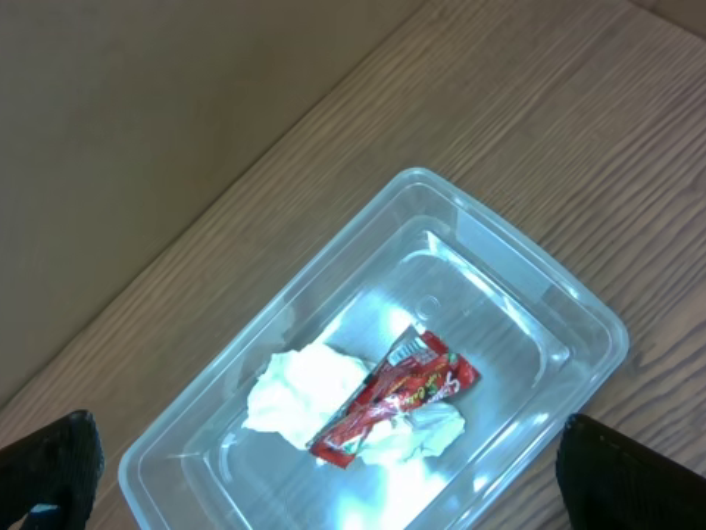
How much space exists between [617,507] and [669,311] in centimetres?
36.5

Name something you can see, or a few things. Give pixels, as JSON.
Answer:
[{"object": "clear tub", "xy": [567, 301]}]

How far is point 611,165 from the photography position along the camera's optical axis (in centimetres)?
42.6

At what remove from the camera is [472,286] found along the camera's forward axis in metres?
0.418

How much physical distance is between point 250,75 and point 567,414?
0.361m

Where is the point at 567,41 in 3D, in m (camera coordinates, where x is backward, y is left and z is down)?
(-0.470, -0.207, -0.216)

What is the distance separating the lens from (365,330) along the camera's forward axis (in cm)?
42.7

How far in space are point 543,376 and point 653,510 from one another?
13.26 inches

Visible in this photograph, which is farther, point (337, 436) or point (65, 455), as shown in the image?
point (337, 436)

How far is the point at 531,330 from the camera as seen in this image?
0.394 metres

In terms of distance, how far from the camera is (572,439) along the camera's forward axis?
0.302 ft

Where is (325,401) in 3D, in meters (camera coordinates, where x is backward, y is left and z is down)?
(-0.383, 0.022, 0.109)

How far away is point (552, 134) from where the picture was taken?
446 millimetres

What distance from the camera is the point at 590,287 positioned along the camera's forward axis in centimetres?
40.0

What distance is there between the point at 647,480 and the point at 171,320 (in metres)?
0.465

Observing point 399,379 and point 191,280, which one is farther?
point 191,280

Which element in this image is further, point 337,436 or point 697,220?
point 697,220

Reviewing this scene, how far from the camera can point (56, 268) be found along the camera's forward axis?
410 mm
